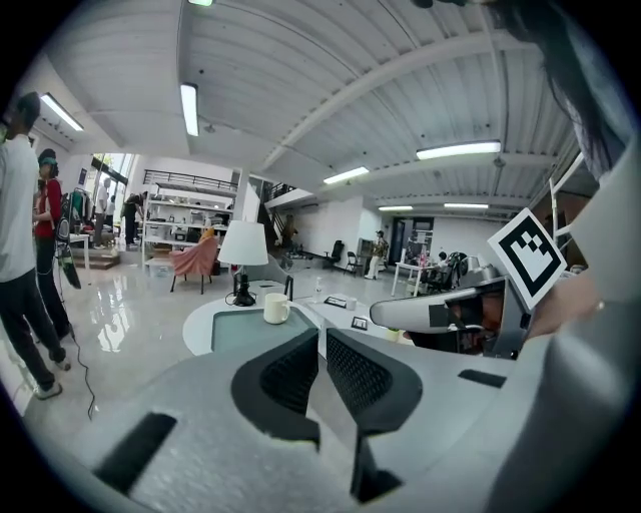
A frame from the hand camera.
Q: Say which is nearer to the lens: pixel (333, 290) or pixel (325, 270).
A: Pixel (333, 290)
Q: Tell which is farther away: pixel (367, 231) or pixel (290, 328).
A: Pixel (367, 231)
Q: Next, the distance between pixel (367, 231) and pixel (333, 290). I need it in metres. No need to be exact.
A: 2.8m
Q: how far away is pixel (345, 194) from the camera in this shot
I need it in metres. No need to be exact.
A: 5.0m
Q: Say the depth of pixel (428, 223). I need it in metres. No need to be exact.
A: 5.1m
Q: how far away is pixel (366, 192) from the camera in this shot
I need it in metres. No need to be exact.
A: 4.7m
Q: Measure the straight-line distance from pixel (345, 194) to pixel (366, 192). I need it in metres. No need to be exact.
A: 0.7m
Q: Pixel (290, 328) is how far from pixel (428, 223) (metres)? No need to be exact.
A: 6.4m
